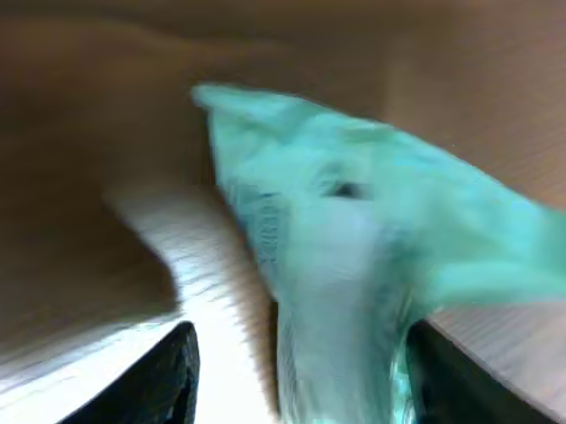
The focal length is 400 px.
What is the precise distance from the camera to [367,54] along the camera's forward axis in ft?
0.373

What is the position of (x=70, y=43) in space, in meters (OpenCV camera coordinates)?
(-0.043, -0.034, 0.080)

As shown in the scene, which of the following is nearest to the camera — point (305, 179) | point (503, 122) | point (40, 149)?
point (40, 149)

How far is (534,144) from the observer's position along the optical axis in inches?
6.49

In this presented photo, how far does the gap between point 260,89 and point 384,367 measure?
0.091 meters

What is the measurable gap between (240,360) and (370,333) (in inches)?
1.62

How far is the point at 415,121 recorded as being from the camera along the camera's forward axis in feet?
0.425

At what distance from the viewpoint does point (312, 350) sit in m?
0.126

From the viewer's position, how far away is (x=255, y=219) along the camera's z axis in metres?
0.108

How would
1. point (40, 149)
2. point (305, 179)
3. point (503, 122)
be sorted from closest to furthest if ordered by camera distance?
1. point (40, 149)
2. point (305, 179)
3. point (503, 122)

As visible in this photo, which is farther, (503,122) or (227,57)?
(503,122)

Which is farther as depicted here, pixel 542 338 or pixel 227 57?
pixel 542 338

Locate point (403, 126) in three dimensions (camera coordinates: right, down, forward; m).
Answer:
(0.039, -0.028, 0.128)

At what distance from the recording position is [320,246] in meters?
0.116

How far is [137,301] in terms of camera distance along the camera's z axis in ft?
0.336

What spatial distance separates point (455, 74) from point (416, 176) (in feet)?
0.131

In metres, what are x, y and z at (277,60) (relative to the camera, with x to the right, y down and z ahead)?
(-0.001, -0.039, 0.102)

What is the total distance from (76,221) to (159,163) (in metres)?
0.022

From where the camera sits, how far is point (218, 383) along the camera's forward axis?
0.401 feet

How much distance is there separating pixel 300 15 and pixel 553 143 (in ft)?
0.448

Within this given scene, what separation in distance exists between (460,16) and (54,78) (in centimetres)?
11.9

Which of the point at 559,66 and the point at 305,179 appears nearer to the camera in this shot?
the point at 305,179

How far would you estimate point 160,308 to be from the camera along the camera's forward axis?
0.348 feet
